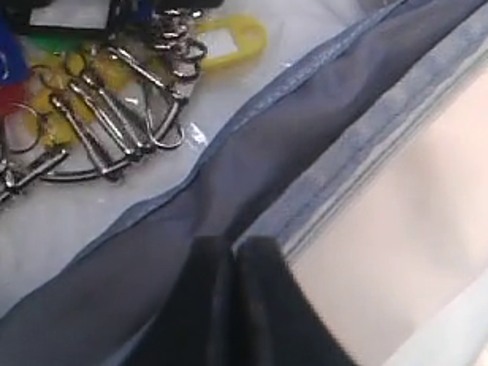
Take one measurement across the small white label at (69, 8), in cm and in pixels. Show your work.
Physical size ≈ 2.2 cm
Edges: (45, 7), (109, 11)
Apparent size = √((109 − 45)² + (11 − 7)²) = 64 px
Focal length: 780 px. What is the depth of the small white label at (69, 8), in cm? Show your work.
Depth = focal length × physical size ÷ apparent size = 780 × 2.2 ÷ 64 = 26.8 cm
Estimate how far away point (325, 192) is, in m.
0.21
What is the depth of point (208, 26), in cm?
30.2
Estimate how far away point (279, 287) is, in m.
0.10
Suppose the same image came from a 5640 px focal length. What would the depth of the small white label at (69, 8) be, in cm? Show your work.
Depth = focal length × physical size ÷ apparent size = 5640 × 2.2 ÷ 64 = 193.9 cm
